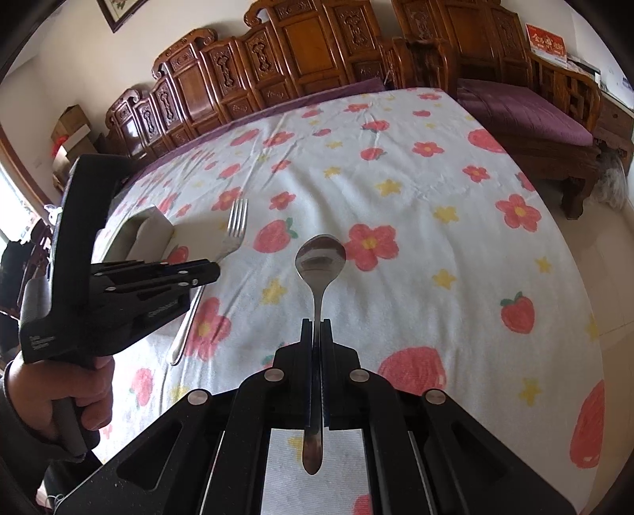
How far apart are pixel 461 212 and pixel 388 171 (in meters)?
0.11

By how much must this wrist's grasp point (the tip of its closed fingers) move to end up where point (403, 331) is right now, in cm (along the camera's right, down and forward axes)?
(6.3, 1.0, 3.6)

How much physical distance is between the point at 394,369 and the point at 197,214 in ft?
1.17

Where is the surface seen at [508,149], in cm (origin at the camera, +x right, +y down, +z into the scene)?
(57.4, -35.1, 49.1)

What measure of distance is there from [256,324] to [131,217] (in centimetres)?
35.7

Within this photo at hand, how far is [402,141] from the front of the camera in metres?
0.31

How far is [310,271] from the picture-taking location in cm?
13.4

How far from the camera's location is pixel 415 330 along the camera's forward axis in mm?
163

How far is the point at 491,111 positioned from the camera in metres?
0.46

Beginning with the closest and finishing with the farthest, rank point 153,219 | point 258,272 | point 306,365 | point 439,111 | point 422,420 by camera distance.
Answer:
point 422,420
point 306,365
point 258,272
point 153,219
point 439,111

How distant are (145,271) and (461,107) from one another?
56.1cm

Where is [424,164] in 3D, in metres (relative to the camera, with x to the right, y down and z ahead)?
(0.135, -0.127, 0.263)

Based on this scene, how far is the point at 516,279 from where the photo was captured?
6.00 inches

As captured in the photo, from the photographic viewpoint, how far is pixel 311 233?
25.1 cm

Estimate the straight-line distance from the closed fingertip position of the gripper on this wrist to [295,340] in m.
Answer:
0.07

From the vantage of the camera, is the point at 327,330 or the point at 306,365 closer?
the point at 306,365

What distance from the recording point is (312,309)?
19.9 cm

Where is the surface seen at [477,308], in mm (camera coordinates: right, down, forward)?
(123, 31, 154)

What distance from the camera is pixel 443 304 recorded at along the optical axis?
16.6 cm

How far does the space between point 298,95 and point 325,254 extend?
3.963 ft

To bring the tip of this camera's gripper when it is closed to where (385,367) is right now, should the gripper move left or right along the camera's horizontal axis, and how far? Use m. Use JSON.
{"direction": "right", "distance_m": 0.048}

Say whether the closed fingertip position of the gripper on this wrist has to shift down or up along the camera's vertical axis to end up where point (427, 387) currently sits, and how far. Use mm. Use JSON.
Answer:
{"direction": "down", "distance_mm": 44}

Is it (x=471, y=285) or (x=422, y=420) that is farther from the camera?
(x=471, y=285)

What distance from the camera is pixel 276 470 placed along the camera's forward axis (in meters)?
0.13

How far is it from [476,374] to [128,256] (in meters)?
0.40

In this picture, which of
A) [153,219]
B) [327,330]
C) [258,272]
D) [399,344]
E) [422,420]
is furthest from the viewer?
[153,219]

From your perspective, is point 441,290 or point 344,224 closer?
point 441,290
